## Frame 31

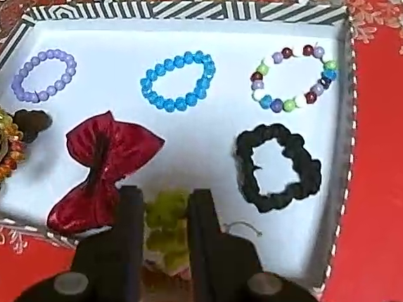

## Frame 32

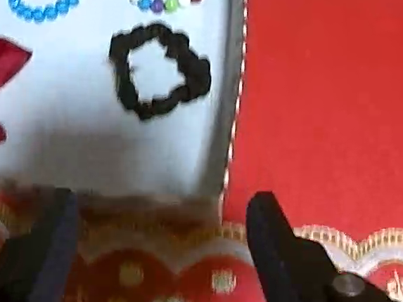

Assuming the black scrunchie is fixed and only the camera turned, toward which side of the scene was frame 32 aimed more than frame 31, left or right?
Right
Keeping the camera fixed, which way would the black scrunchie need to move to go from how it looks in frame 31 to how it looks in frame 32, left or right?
Left
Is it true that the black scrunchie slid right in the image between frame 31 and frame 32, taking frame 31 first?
No
